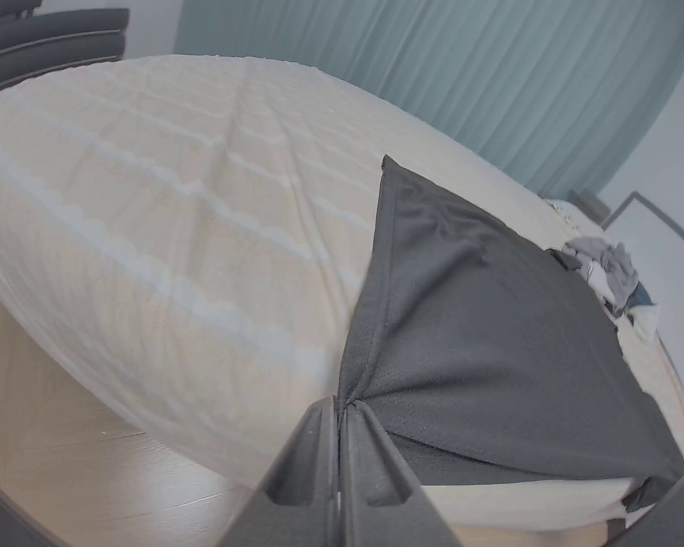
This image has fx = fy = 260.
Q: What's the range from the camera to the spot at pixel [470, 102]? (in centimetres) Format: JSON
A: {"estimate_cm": 131.4}
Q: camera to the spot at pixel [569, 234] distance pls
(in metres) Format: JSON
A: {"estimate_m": 0.895}
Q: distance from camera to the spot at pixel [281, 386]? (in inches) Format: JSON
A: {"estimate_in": 5.1}
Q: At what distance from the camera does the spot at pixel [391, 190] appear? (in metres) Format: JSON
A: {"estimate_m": 0.310}
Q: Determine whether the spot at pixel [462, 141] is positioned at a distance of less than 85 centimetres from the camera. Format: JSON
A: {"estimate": false}
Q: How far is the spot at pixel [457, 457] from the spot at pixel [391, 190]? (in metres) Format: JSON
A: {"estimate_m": 0.279}
